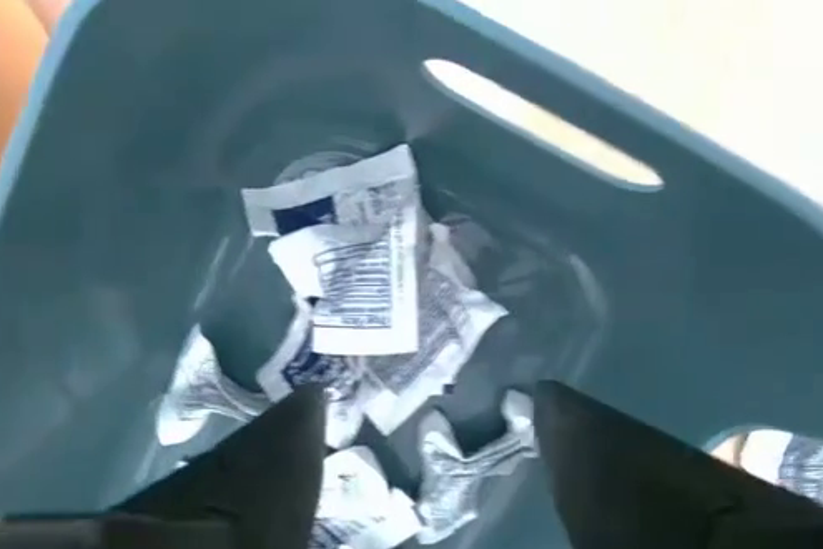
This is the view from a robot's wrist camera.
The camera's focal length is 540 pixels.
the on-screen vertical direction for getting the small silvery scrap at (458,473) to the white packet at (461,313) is up
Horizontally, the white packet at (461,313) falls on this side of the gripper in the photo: right
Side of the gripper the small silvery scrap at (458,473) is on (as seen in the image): right
